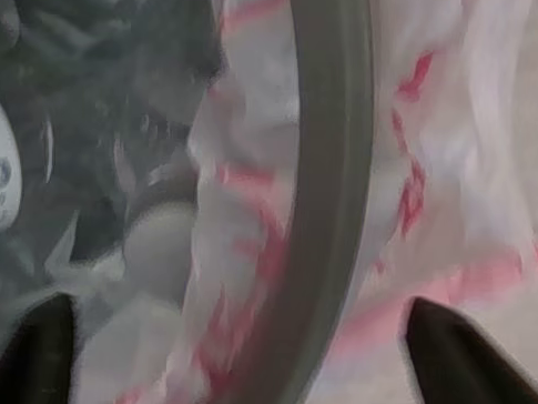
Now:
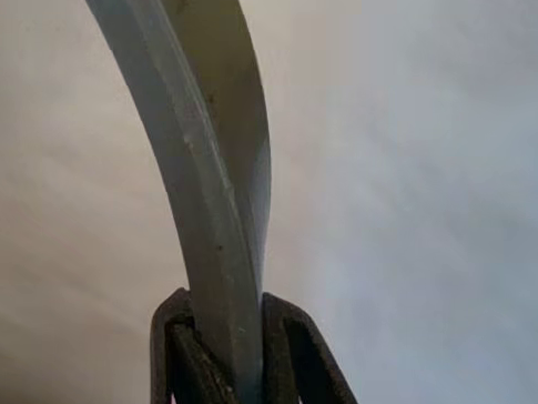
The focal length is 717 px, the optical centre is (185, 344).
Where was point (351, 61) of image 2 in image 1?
out of view
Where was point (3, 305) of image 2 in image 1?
out of view
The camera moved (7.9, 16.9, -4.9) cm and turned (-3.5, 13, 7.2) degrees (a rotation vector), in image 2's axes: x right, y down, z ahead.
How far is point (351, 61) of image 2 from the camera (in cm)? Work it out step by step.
Match in image 1: out of view, so can't triangulate
Estimated depth ≈ 52.3 cm
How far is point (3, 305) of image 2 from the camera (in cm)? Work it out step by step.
Match in image 1: out of view, so can't triangulate
Estimated depth ≈ 60.5 cm
